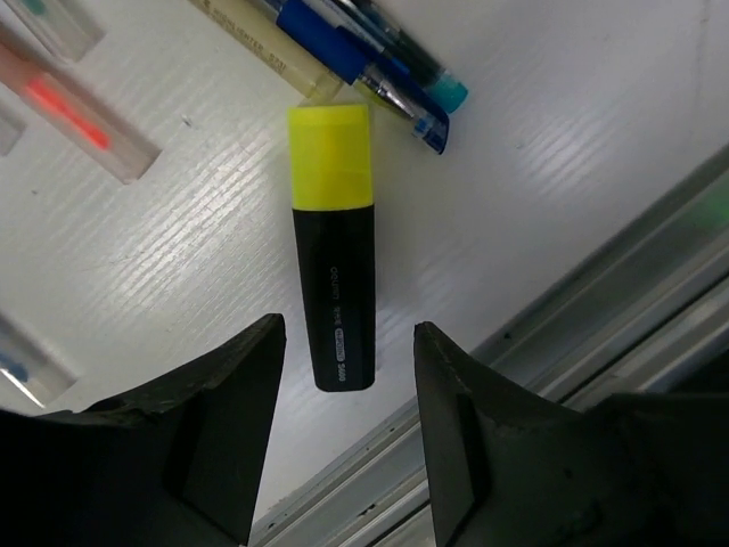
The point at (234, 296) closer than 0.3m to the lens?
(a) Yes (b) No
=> (a) Yes
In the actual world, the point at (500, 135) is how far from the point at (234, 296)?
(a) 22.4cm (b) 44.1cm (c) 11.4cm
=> (c) 11.4cm
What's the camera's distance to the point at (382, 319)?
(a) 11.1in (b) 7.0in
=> (b) 7.0in
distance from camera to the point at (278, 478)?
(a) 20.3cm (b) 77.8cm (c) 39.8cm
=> (a) 20.3cm
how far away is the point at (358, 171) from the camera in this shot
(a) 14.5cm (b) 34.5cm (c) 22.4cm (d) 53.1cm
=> (a) 14.5cm
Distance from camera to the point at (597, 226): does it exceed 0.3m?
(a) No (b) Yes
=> (a) No
